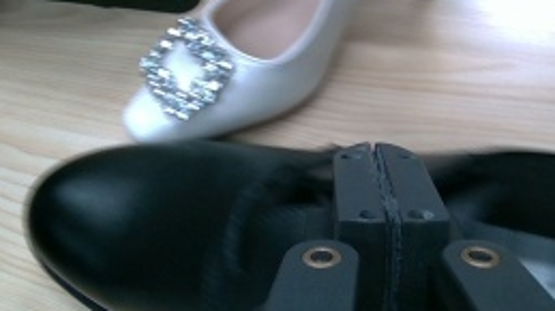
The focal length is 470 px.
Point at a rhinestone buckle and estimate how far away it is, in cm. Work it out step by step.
Location: (183, 95)
Opposite edges: (157, 97), (215, 43)
Size in the image = √((215 − 157)² + (97 − 43)²) = 79 px
Physical size ≈ 4.0 cm
Distance = focal length × physical size / size in the image = 470 × 4.0 / 79 = 23.8 cm
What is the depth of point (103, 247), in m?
0.172
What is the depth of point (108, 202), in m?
0.176
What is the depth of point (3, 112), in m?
0.291
